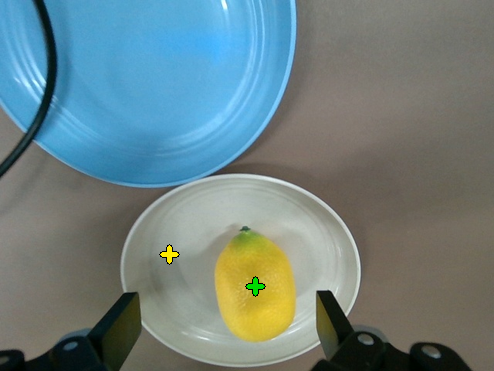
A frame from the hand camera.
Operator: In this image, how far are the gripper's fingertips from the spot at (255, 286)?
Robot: About 4.2 cm
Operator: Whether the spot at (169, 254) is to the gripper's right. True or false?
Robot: False
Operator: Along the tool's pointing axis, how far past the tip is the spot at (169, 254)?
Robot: About 8.9 cm
